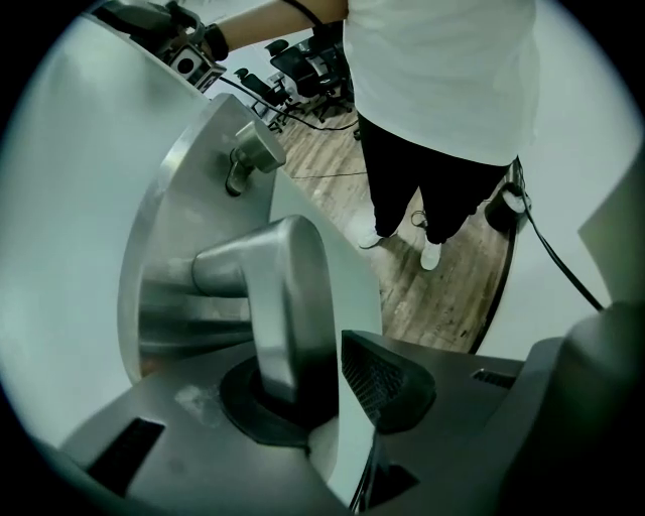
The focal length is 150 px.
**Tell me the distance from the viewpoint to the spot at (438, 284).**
It's roughly 82.7 cm from the lens.

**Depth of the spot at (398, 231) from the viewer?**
I'd say 101.5 cm.

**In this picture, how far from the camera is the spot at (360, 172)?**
Approximately 126.6 cm.

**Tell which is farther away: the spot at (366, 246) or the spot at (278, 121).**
The more distant is the spot at (278, 121).

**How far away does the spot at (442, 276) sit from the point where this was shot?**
Close to 82.5 cm.

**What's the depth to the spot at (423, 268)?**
Roughly 89.2 cm from the viewpoint.

